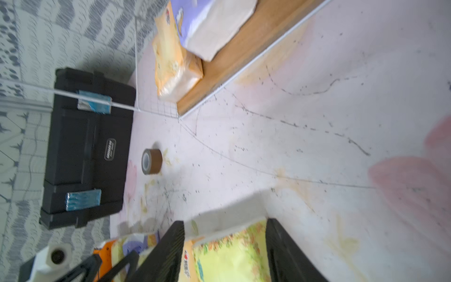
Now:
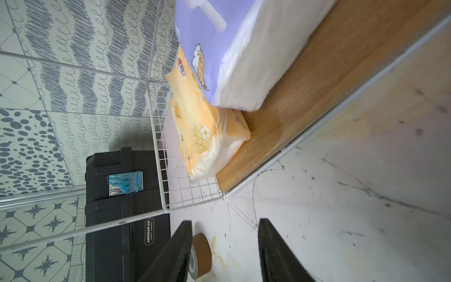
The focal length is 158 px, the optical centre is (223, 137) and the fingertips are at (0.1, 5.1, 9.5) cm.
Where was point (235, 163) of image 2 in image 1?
[191, 94]
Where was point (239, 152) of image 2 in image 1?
[194, 87]
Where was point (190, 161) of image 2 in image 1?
[162, 81]
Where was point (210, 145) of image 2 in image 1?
[177, 73]
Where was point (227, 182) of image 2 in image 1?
[183, 108]
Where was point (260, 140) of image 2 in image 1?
[207, 80]
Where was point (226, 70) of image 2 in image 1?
[193, 29]
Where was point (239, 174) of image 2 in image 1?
[192, 101]
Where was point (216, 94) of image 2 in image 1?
[186, 40]
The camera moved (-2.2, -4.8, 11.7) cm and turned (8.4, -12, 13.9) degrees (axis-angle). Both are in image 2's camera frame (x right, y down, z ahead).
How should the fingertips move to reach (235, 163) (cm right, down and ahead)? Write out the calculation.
Match in image 1: (191, 94)
Lens distortion: small, but non-square pixels can throw off triangulation
Depth by eye ≈ 17.9 cm
Right of the camera ≈ 1.4 cm
Down from the camera ≈ 2.7 cm
From the fingertips = (right, down, depth) - fingertips = (1.4, 2.7, 17.9) - (0.1, 5.1, 9.5) = (1.3, -2.4, 8.4) cm
Would closing now pinch that exact spot? no
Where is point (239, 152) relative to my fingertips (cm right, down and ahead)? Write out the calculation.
Match in image 1: (194, 87)
Lens distortion: small, but non-square pixels can throw off triangulation
Depth by eye ≈ 17.4 cm
Right of the camera ≈ 1.7 cm
Down from the camera ≈ 1.5 cm
From the fingertips = (right, down, depth) - fingertips = (1.7, 1.5, 17.4) - (0.1, 5.1, 9.5) = (1.6, -3.6, 7.9) cm
Would closing now pinch that exact spot? no
